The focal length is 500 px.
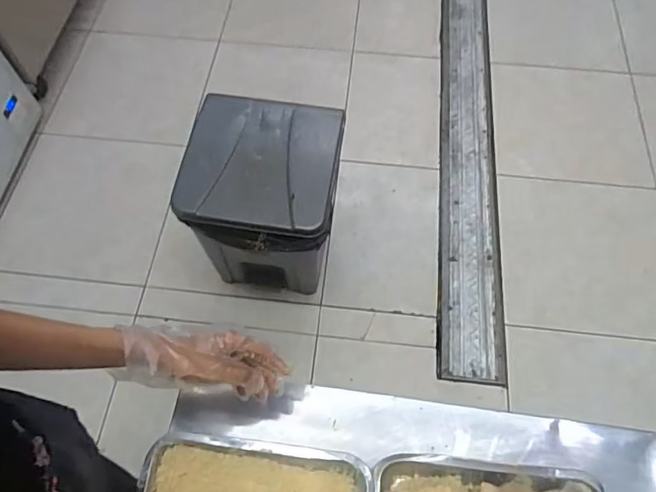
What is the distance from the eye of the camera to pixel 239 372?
56.4 cm

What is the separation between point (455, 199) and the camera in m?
1.926

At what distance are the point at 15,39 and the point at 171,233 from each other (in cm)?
101.2

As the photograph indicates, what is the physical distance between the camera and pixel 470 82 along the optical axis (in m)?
2.228

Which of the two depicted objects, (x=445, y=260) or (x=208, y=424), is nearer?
(x=208, y=424)

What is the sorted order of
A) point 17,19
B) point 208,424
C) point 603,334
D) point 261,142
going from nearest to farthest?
point 208,424 < point 261,142 < point 603,334 < point 17,19

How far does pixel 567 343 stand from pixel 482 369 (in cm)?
31.5

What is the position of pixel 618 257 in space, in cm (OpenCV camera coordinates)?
(105.6, 4.2, 181.5)

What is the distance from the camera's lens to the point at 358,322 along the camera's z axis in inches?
66.13

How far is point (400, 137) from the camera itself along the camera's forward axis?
2.050 metres

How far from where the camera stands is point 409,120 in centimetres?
208.2

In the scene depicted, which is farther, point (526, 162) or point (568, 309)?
point (526, 162)

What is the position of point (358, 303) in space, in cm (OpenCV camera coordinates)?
(10.6, 19.8, 171.7)

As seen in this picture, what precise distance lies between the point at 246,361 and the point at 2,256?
64.44 inches

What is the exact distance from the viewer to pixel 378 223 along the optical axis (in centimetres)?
187.4

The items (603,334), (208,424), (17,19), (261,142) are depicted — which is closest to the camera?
(208,424)

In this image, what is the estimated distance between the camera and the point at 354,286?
175.2 cm

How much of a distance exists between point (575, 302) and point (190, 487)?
151.9 cm

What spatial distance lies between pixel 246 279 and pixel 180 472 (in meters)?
1.045

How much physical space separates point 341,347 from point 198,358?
1.114 meters

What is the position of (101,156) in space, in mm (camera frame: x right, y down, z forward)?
(-926, -364, 2041)

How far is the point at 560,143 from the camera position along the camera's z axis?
2079 millimetres
